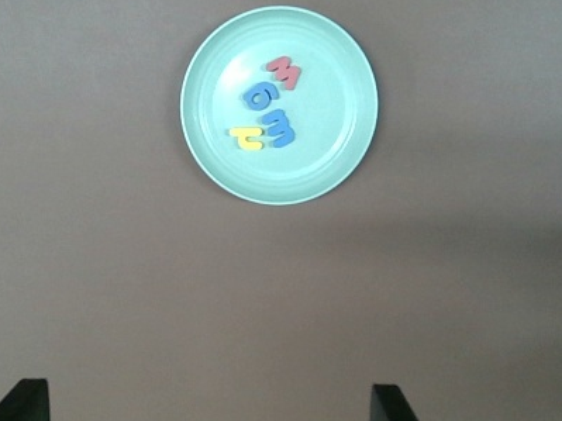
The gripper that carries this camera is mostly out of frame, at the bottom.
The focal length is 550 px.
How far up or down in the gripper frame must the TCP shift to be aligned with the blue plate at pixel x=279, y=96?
139 millimetres up

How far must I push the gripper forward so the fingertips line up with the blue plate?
420 millimetres

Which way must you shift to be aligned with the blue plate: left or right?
right

